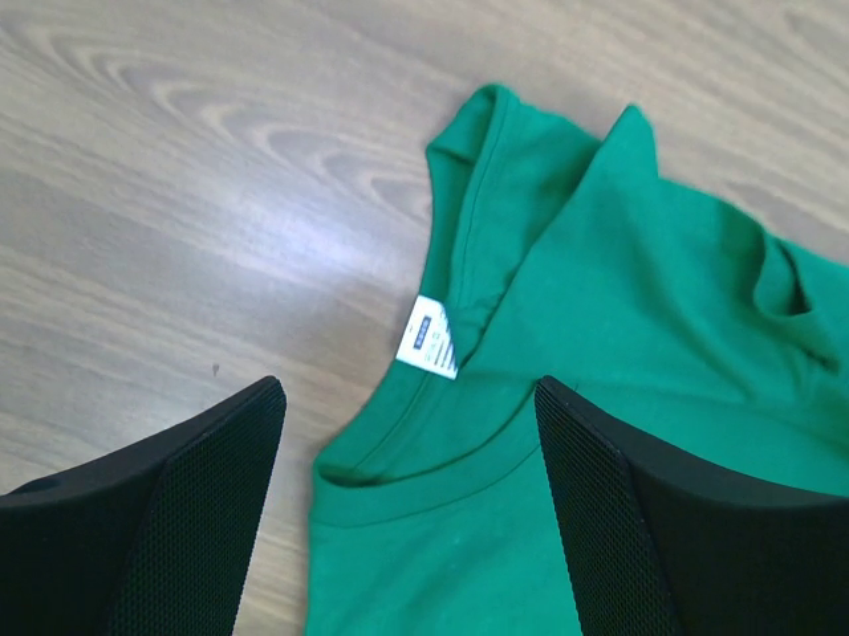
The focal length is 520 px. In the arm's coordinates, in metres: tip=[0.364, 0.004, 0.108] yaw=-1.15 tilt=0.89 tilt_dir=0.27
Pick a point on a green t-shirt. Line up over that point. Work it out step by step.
Green t-shirt: pixel (579, 268)
Spot straight below the gripper: (381, 357)
Gap right in the picture ~ 0.093 m
Gap up in the picture ~ 0.041 m
Picture right, in the arm's axes = (cos(yaw), sin(yaw)) = (cos(-1.15), sin(-1.15)) = (0.408, -0.913)
Picture up, in the arm's axes = (-sin(yaw), cos(yaw)) = (0.913, 0.408)
Move = gap right * picture right + gap up * picture up = 0.093 * (0.408, -0.913) + 0.041 * (0.913, 0.408) = (0.075, -0.068) m
Goal = tip + move = (0.364, 0.004) + (0.075, -0.068) = (0.439, -0.064) m
Length of the move = sqrt(0.075**2 + (-0.068)**2) = 0.101 m
Already lined up (within 0.02 m)? 0.101 >= 0.02, so no
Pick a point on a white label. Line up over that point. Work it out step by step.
White label: pixel (426, 347)
Spot straight below the gripper: (381, 357)
Gap right in the picture ~ 0.020 m
Gap up in the picture ~ 0.004 m
Picture right, in the arm's axes = (cos(yaw), sin(yaw)) = (cos(-1.15), sin(-1.15)) = (0.408, -0.913)
Picture up, in the arm's axes = (-sin(yaw), cos(yaw)) = (0.913, 0.408)
Move = gap right * picture right + gap up * picture up = 0.020 * (0.408, -0.913) + 0.004 * (0.913, 0.408) = (0.012, -0.017) m
Goal = tip + move = (0.364, 0.004) + (0.012, -0.017) = (0.376, -0.013) m
Length of the move = sqrt(0.012**2 + (-0.017)**2) = 0.021 m
Already lined up (within 0.02 m)? 0.021 >= 0.02, so no
